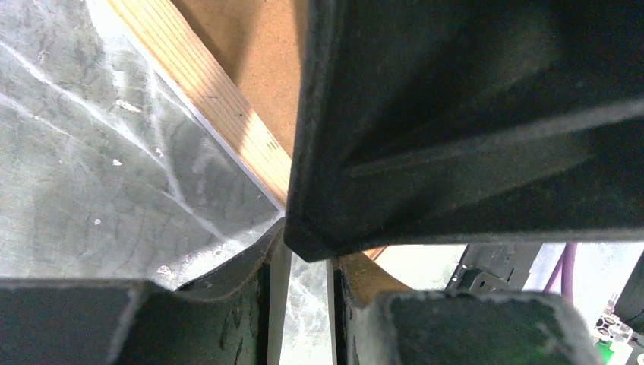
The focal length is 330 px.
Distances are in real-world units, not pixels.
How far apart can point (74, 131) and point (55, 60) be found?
0.02m

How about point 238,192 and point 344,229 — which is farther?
point 238,192

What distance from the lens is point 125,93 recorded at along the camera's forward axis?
0.11 m

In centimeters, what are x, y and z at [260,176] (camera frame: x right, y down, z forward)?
(-2.3, -0.3, 12.6)

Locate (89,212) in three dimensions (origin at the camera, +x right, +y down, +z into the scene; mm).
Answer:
(-83, 10, 117)

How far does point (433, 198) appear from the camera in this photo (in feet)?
0.22

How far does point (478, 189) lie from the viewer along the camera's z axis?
6.2cm

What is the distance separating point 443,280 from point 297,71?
0.667ft

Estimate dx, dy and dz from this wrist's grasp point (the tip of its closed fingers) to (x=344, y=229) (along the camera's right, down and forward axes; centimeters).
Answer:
(1.2, -0.7, -7.0)

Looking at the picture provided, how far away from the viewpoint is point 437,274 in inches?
9.81

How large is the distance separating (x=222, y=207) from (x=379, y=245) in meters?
0.09

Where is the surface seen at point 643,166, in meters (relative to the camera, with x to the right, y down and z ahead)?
(0.047, -0.003, 0.047)

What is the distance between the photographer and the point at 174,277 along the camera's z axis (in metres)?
0.14

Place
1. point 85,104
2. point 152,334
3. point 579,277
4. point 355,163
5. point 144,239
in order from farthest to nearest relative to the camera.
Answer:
point 579,277
point 144,239
point 85,104
point 355,163
point 152,334

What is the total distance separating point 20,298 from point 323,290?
6.59 inches

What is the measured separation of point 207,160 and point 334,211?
7.8 centimetres

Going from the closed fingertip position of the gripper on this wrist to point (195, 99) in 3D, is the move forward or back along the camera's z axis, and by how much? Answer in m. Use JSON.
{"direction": "back", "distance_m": 0.043}

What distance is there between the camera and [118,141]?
11.5cm

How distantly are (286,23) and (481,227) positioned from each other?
0.340 ft

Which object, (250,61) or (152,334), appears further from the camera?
(250,61)

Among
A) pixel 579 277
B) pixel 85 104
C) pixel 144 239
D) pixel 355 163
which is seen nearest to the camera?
pixel 355 163

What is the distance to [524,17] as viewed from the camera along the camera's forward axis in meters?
0.04

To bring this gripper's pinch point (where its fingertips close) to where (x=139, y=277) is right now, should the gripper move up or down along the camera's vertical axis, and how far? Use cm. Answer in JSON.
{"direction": "down", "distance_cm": 2.0}

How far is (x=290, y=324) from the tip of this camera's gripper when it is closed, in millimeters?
71

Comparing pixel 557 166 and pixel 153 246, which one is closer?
pixel 557 166

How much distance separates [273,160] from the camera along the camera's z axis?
5.01 inches

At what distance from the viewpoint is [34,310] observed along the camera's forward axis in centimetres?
3.2
